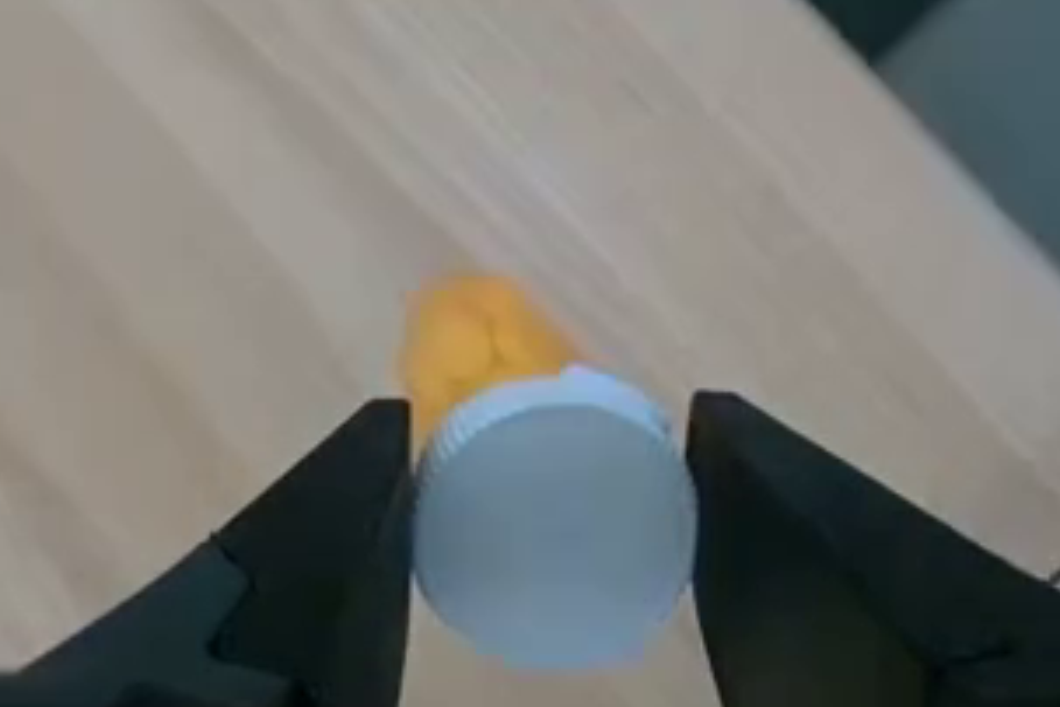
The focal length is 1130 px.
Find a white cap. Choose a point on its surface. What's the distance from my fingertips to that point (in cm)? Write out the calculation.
Where the fingertips would meet: at (544, 445), depth ≈ 10.9 cm
White cap: at (554, 516), depth ≈ 9.9 cm
Ahead = object depth - fingertip depth = 9.9 - 10.9 = -1.0 cm
Right of the fingertips ≈ 0.0 cm
Down from the fingertips ≈ 0.5 cm
Straight-line distance = √(ahead² + right² + down²) = √((-1.0)² + 0.0² + 0.5²) = 1.1 cm
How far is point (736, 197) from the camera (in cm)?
23.0
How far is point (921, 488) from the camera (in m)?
0.222
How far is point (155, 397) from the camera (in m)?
0.238
